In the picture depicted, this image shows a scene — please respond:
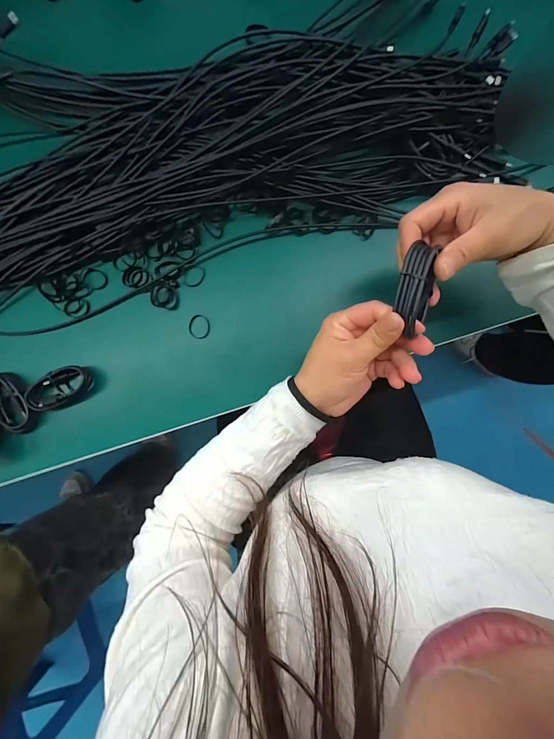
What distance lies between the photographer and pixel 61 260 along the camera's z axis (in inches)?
14.57

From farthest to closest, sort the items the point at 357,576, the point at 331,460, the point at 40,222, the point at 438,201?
1. the point at 331,460
2. the point at 40,222
3. the point at 438,201
4. the point at 357,576

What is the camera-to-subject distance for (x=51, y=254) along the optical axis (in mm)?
377

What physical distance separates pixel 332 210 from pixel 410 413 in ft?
1.25

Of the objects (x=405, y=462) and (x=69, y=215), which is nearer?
(x=405, y=462)

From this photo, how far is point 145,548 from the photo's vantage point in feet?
0.97

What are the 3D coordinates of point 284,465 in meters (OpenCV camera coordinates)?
(0.007, 0.095, 0.321)

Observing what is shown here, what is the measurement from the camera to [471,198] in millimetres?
246

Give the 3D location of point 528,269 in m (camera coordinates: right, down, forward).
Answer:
(0.212, -0.084, 0.274)

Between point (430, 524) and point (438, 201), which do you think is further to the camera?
point (438, 201)

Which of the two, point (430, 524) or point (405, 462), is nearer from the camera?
point (430, 524)

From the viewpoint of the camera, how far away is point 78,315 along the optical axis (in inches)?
15.50

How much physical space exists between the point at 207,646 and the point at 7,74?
57.9cm

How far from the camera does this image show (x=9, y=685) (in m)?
0.43

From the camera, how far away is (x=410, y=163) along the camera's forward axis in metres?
0.36

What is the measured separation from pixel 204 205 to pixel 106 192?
0.11 metres

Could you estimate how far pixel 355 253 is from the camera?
1.301ft

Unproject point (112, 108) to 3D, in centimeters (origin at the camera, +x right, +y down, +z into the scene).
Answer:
(-19.3, -30.6, 38.1)

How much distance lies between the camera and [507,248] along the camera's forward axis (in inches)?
10.07

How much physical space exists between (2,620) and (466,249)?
66.2 centimetres

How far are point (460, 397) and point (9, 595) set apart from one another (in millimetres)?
1155

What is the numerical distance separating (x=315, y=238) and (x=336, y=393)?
21.6 cm

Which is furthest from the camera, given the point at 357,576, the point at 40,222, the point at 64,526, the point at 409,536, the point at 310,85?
the point at 64,526
